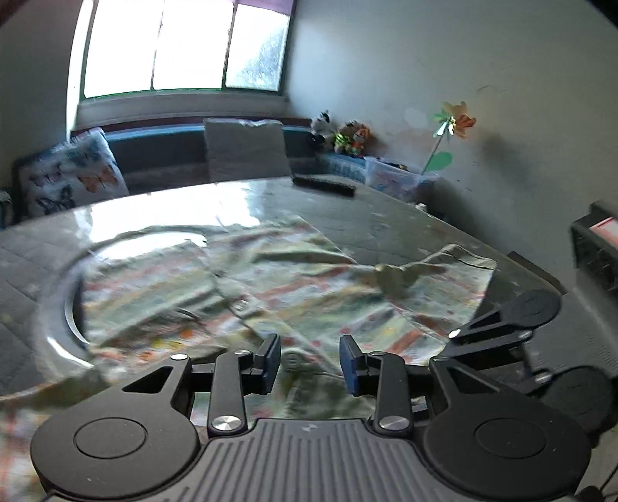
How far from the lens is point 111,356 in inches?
7.24

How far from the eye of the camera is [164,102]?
193.4 centimetres

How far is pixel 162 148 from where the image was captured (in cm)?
154.0

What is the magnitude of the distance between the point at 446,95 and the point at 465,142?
0.34 m

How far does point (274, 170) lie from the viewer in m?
1.93

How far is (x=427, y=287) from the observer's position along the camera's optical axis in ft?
1.17

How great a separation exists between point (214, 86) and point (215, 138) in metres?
1.10

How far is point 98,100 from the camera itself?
5.104 feet

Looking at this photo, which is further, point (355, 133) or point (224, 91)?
point (224, 91)

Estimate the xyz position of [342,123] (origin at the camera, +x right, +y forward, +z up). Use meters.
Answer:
(0.254, 2.164, 1.237)

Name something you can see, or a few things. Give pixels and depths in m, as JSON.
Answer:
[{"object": "shiny table", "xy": [386, 216], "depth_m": 0.582}, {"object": "flowery green garment", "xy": [270, 278], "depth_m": 0.325}]

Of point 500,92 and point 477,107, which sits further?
point 477,107

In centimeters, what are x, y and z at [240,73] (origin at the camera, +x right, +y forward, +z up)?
(-71.1, 230.3, 198.7)

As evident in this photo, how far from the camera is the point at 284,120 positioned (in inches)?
92.74

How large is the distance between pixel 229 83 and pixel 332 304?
2883mm

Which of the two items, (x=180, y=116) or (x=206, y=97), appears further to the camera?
(x=206, y=97)

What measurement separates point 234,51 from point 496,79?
234.5 centimetres

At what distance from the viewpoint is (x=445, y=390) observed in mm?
70
